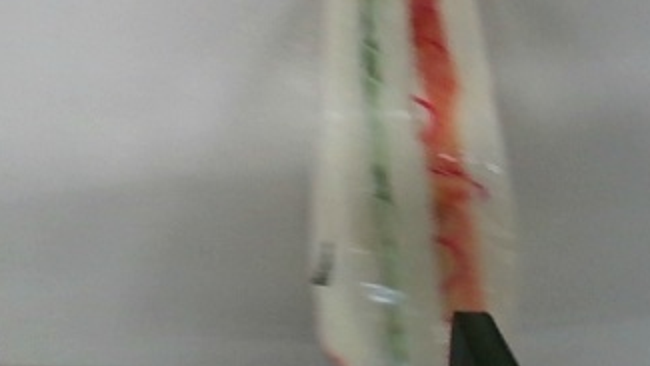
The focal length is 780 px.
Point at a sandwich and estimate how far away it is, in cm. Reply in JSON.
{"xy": [413, 223], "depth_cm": 21.0}
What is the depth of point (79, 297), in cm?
31.3
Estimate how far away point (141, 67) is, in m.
0.285
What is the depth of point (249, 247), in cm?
30.4
